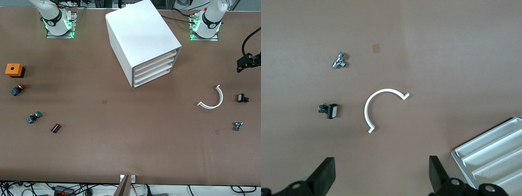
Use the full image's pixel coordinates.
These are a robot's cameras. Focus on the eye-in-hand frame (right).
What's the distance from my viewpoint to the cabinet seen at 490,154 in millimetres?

498

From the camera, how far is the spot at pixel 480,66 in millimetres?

550

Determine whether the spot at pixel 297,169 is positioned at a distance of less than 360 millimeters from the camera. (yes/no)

No.

